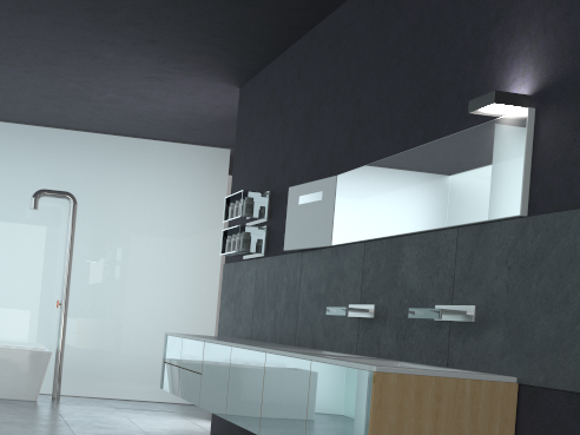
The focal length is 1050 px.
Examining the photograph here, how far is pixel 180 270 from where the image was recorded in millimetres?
15054

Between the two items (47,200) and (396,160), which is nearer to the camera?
(396,160)

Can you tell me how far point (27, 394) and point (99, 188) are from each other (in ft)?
10.6

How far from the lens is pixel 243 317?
1022cm

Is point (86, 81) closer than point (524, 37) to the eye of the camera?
No

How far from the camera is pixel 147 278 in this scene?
48.9ft

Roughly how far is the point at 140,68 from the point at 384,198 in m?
4.76

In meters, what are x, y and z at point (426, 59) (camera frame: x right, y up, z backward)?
(0.83, 0.97, -6.65)

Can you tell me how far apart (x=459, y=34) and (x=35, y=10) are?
4296 mm

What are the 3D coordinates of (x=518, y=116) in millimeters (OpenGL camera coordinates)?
(1122, 497, -5357)

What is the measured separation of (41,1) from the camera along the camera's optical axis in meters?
8.78

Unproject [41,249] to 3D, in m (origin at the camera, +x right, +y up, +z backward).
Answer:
(-3.50, -0.44, -14.50)

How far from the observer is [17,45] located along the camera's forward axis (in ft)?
33.7

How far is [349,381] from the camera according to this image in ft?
16.9

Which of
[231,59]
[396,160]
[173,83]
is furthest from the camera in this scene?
[173,83]

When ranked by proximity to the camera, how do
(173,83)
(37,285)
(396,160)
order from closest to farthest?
(396,160)
(173,83)
(37,285)

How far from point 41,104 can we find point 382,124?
7034mm

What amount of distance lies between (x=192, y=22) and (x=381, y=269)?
3338 millimetres

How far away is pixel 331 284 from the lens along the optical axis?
25.6ft

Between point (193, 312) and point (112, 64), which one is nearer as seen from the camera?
point (112, 64)

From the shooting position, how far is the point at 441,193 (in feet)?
20.0

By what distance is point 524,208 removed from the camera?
522 centimetres

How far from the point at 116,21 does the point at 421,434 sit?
555 centimetres
